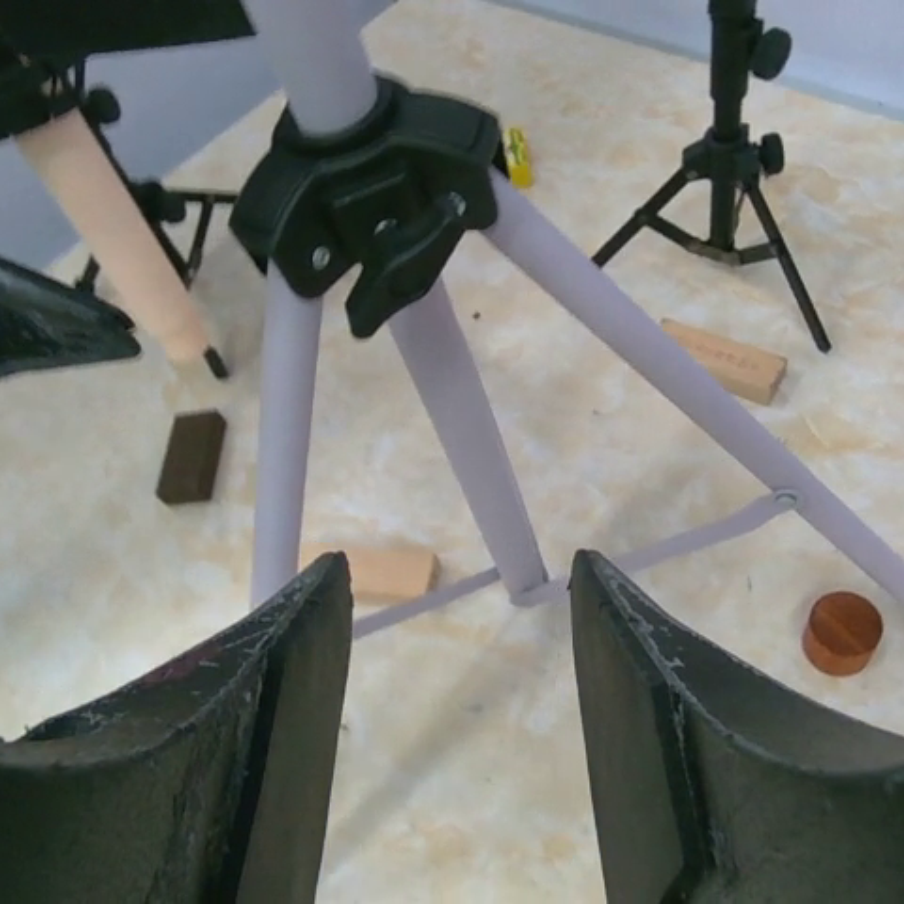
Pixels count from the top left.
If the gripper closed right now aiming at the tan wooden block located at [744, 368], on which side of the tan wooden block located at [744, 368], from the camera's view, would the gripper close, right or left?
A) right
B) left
B
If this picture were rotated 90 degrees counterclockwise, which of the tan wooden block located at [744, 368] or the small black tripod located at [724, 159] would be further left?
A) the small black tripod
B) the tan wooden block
A
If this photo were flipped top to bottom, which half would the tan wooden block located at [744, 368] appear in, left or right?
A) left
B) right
B
